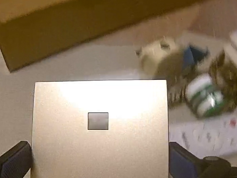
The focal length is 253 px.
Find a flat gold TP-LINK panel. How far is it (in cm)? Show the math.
Position in the image: (100, 140)
Edges: (31, 145), (168, 149)
Size in the image = √((168 - 31)² + (149 - 145)²) = 137 px
Real size ≈ 7.7 cm
Distance = focal length × real size / size in the image = 253 × 7.7 / 137 = 14.2 cm
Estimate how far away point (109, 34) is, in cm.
31.3
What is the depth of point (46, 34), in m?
0.263
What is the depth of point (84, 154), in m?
0.134
